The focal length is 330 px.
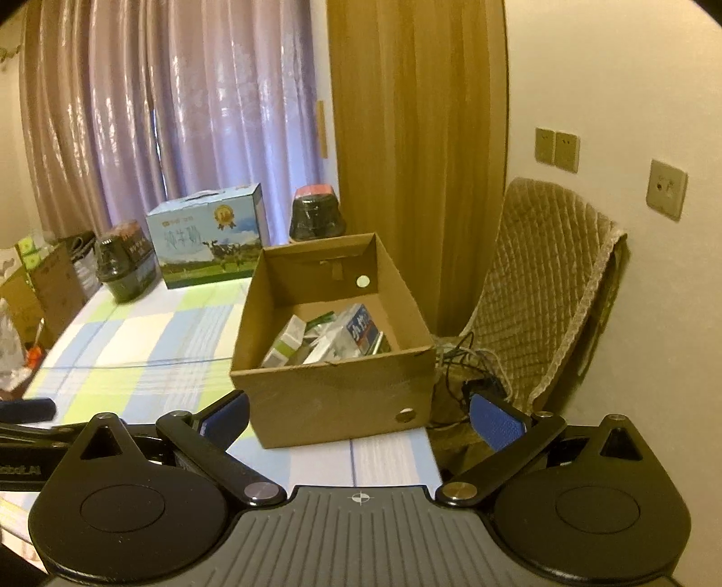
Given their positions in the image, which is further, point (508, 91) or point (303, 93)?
point (303, 93)

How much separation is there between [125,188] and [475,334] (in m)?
1.811

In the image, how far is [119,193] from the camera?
4.577 ft

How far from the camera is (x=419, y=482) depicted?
339 mm

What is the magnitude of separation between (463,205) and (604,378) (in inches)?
24.49

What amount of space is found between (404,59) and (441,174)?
13.53 inches

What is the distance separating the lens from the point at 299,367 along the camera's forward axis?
32.3 centimetres

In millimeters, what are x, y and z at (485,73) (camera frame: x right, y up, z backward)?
(349, 665, -719)

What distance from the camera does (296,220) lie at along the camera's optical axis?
2.296 ft

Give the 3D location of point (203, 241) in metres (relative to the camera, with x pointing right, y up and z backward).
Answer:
(-0.359, 0.164, -0.709)

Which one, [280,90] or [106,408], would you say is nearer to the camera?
[106,408]

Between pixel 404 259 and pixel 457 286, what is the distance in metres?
0.226

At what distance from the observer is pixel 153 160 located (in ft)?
4.387

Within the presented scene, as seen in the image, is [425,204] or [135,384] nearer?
[135,384]

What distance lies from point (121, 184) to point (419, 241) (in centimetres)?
156.9

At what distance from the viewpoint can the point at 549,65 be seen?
0.555 metres

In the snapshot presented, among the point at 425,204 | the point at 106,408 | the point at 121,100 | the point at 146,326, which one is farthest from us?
the point at 121,100

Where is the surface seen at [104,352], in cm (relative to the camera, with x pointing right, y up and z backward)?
(-53.7, -8.4, -56.1)

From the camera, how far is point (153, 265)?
31.88 inches

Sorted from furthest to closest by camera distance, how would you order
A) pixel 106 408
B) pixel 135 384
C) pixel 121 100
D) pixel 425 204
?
pixel 121 100, pixel 425 204, pixel 135 384, pixel 106 408

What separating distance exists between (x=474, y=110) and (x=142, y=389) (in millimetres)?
1024

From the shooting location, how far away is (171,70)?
113.8 centimetres

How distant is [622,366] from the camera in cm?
54.9
